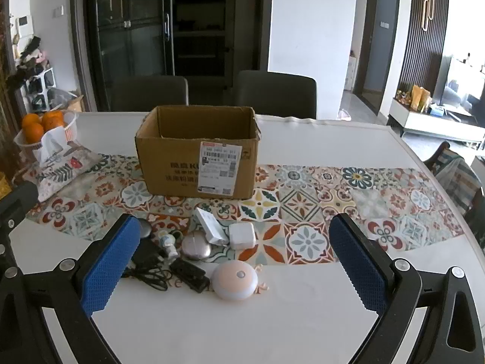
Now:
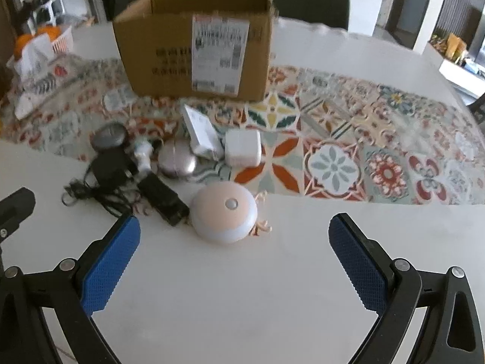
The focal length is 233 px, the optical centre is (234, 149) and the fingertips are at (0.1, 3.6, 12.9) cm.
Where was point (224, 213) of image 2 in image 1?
[236, 280]
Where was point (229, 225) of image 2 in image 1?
[240, 288]
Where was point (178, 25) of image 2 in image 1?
[189, 146]
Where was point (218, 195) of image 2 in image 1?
[230, 269]
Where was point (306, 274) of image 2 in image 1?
[296, 314]
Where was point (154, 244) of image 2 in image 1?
[186, 306]
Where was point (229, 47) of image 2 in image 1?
[227, 163]
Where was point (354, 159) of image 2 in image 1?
[323, 233]
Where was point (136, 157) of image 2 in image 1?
[165, 246]
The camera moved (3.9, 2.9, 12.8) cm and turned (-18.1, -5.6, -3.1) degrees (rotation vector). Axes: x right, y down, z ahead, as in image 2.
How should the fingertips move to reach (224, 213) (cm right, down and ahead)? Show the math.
In image 1: (236, 280)
Lens distortion: large, but it has little effect on this depth
With the camera's turn undone = (236, 280) rotated by (18.1, 5.6, 3.1) degrees = (253, 196)
Disparity in x = 253 - 224 = 29 px
Pixels from centre = 253 - 234 = 19 px
Depth = (focal length * move right - pixels from centre * move ahead) / disparity = (233 * 3.9 - 19 * 12.8) / 29 = (908.7 - 243.2) / 29 = 665.5 / 29 = 22.9 cm
Right of the camera ≈ -1.0 cm
Down from the camera ≈ 6.5 cm
From the fingertips = (right, down, depth) - fingertips = (-1.0, 6.5, 22.9) - (0.1, 3.6, 12.9) = (-1.1, 2.9, 10.0) cm
Between the fingers? no
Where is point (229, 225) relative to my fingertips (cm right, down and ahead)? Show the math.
In image 1: (240, 288)
Lens distortion: large, but it has little effect on this depth
With the camera's turn undone = (240, 288) rotated by (18.1, 5.6, 3.1) degrees = (256, 203)
Disparity in x = 256 - 229 = 27 px
Pixels from centre = 256 - 234 = 22 px
Depth = (focal length * move right - pixels from centre * move ahead) / disparity = (233 * 3.9 - 22 * 12.8) / 27 = (908.7 - 281.6) / 27 = 627.1 / 27 = 23.2 cm
Right of the camera ≈ -0.5 cm
Down from the camera ≈ 7.9 cm
From the fingertips = (right, down, depth) - fingertips = (-0.5, 7.9, 23.2) - (0.1, 3.6, 12.9) = (-0.6, 4.3, 10.3) cm
Between the fingers? no
